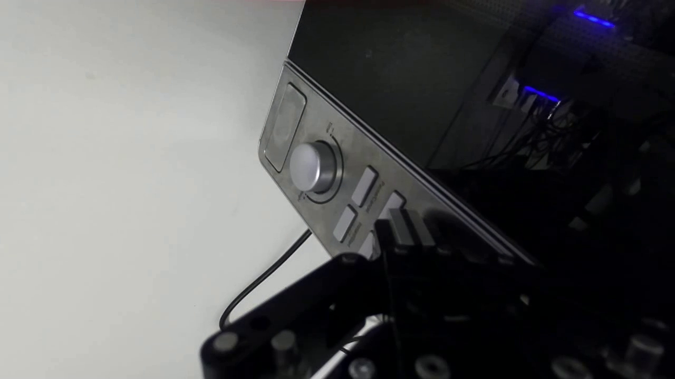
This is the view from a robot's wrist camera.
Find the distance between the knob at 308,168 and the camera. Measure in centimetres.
21.4
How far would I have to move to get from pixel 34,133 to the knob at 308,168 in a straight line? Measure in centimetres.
15.8
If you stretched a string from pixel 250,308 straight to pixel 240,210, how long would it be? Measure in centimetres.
17.6
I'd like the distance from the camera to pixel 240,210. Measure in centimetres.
33.7
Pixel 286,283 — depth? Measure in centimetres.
46.5
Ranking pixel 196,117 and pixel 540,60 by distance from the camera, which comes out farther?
pixel 196,117
